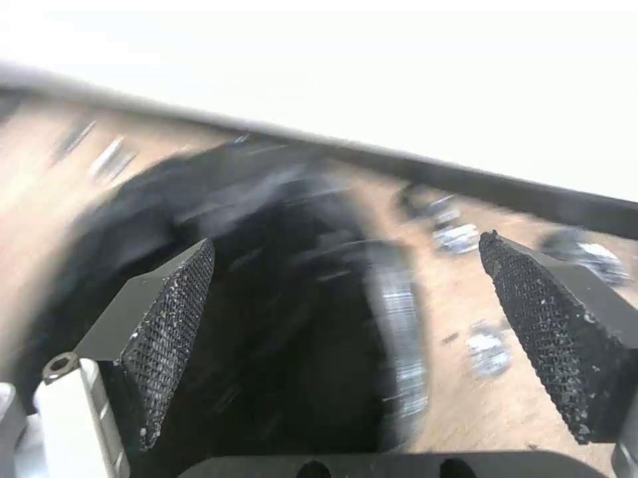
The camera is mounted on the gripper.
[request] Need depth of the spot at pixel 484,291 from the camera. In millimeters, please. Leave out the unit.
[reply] 483
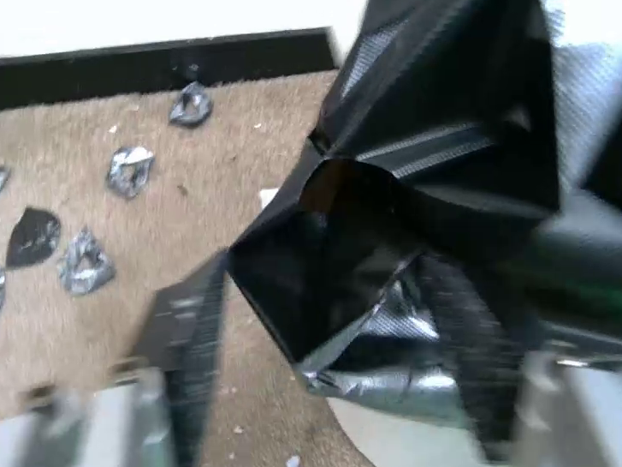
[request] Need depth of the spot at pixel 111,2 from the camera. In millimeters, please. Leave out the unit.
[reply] 481
